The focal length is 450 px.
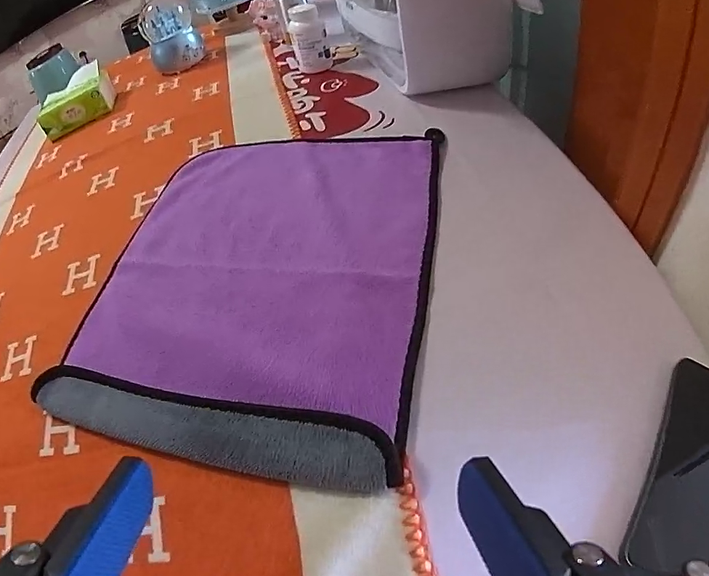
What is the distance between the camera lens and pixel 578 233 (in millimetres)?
350

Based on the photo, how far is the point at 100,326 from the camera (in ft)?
1.120

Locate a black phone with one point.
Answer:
(689, 458)

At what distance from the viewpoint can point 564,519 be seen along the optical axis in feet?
0.707

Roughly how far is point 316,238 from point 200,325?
0.119m

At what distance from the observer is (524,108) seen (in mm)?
528

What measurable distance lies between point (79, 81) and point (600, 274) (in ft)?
2.731

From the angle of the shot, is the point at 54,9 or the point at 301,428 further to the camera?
the point at 54,9

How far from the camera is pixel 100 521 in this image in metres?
0.075

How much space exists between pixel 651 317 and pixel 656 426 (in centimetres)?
9.1

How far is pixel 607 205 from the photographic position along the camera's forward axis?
0.369 metres

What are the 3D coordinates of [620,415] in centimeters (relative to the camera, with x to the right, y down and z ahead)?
(18.1, 7.8, 25.0)

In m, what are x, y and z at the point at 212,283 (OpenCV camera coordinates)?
(-0.116, -0.005, 0.353)

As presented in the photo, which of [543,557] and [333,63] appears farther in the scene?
[333,63]

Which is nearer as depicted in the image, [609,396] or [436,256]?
[609,396]

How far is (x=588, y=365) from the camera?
275 mm

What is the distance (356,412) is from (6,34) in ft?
8.242

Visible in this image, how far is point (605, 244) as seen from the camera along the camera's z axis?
0.340 meters
